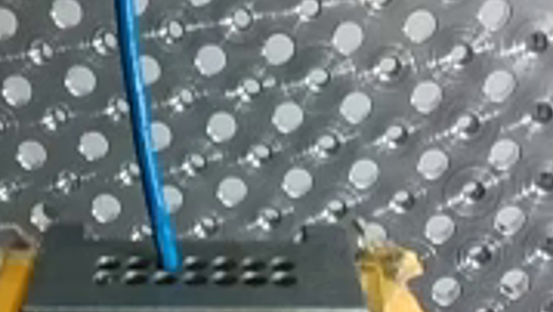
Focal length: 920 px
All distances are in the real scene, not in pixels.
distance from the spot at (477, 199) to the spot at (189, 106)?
3.5 inches.
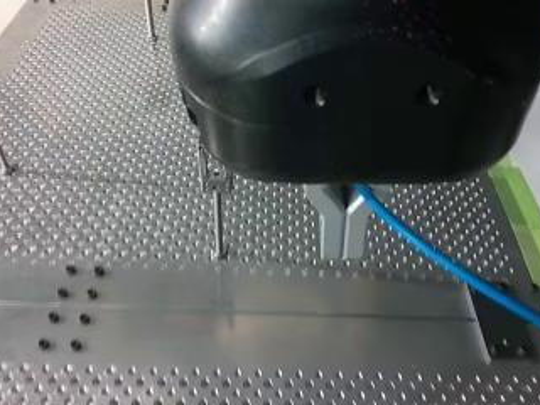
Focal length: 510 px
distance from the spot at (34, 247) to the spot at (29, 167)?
5.4 inches.
